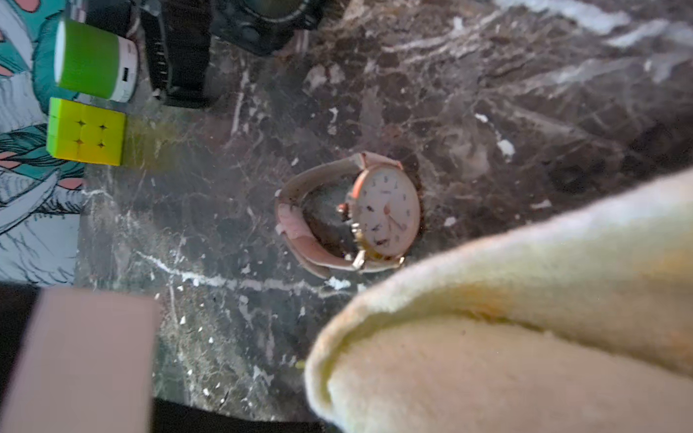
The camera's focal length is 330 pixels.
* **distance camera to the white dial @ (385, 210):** 11.2 cm
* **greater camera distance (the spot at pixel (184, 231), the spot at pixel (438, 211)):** the spot at pixel (184, 231)
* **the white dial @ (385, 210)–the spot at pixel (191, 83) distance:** 17.9 cm
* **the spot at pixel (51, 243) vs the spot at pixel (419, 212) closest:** the spot at pixel (419, 212)
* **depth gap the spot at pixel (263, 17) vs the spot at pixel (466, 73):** 3.5 cm
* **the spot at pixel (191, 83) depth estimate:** 22.2 cm
